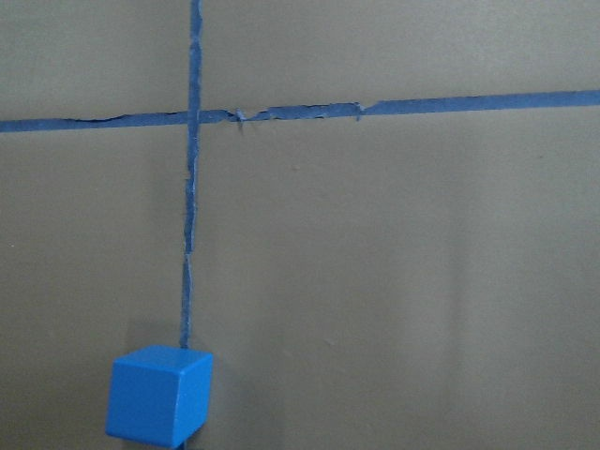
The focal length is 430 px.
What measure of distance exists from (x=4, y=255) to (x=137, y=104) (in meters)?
0.168

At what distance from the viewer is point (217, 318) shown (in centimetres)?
32.1

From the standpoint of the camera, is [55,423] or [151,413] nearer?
[151,413]

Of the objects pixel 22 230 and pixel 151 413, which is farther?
pixel 22 230

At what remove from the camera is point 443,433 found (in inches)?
11.35

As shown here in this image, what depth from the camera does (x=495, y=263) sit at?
0.946 feet

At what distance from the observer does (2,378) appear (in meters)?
0.352

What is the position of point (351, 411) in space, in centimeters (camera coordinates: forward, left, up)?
(30.0, -3.5, -13.0)

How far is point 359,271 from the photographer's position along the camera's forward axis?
30.4 centimetres

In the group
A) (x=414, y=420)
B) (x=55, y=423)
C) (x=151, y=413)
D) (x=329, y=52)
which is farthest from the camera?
(x=55, y=423)

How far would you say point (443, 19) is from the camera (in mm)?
303

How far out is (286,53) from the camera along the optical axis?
323 millimetres

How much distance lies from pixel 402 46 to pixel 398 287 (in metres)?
0.170

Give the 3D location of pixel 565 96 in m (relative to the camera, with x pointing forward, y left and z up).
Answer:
(0.286, -0.175, 0.084)

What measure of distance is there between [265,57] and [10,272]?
0.271m

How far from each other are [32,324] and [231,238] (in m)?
0.182

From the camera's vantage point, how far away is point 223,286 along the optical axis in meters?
0.322

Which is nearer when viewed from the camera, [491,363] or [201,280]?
[491,363]

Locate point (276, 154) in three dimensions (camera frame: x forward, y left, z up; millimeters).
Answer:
(320, 19, 51)

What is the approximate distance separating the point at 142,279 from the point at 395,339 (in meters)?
0.194

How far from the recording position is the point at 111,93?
34.8 cm

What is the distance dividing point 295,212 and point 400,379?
5.37 inches

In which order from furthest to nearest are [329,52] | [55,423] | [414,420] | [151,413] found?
1. [55,423]
2. [329,52]
3. [414,420]
4. [151,413]
